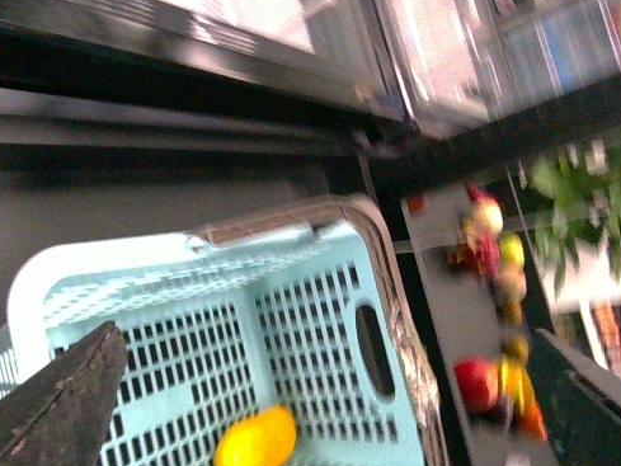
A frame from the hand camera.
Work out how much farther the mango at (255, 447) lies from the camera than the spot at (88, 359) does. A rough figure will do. 44 cm
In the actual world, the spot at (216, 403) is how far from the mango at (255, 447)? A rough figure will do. 7 cm
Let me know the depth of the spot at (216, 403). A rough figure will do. 55 cm
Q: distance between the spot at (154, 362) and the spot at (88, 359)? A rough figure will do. 46 cm
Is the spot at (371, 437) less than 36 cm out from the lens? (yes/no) No
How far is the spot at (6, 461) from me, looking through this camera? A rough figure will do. 6 cm
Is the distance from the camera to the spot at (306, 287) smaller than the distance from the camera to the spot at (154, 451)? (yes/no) No
